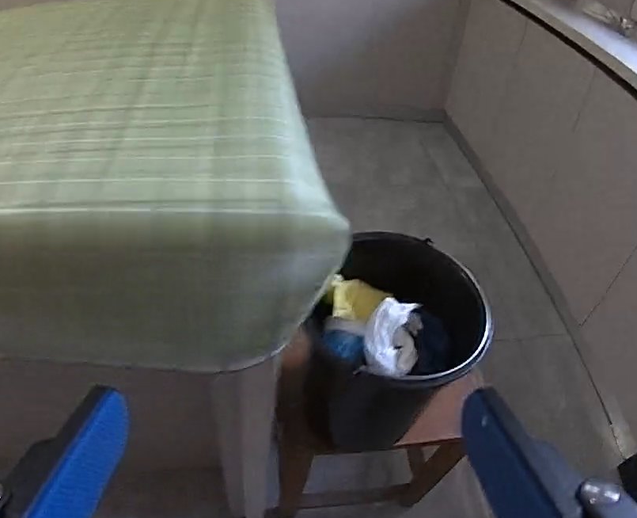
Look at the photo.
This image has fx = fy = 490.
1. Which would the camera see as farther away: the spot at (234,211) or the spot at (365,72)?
spot at (365,72)
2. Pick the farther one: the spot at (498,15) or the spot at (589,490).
spot at (498,15)
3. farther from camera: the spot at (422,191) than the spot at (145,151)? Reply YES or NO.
YES
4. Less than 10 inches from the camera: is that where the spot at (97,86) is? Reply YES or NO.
NO
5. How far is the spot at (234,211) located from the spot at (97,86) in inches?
10.7
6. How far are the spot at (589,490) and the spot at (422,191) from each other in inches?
72.9
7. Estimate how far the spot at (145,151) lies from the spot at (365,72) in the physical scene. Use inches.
73.5
